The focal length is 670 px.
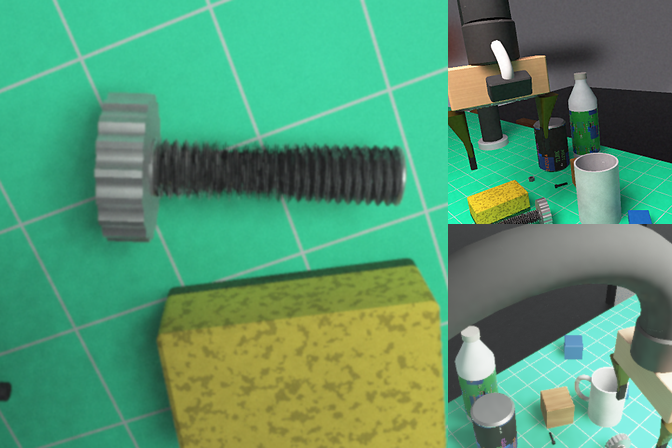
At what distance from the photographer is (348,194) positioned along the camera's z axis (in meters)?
0.211

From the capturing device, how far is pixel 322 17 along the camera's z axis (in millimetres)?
222

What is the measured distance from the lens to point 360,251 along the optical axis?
0.828 feet

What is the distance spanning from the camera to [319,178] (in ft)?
0.692

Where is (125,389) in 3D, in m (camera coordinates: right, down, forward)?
(-0.040, 0.068, 0.278)

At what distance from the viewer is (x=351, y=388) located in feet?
0.755

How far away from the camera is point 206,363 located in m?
0.228

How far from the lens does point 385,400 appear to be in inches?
9.11

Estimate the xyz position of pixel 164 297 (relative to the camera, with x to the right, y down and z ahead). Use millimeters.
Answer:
(-23, 29, 262)

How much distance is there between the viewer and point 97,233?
0.831ft

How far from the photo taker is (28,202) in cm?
24.9

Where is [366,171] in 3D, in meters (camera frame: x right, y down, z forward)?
(0.044, -0.016, 0.209)
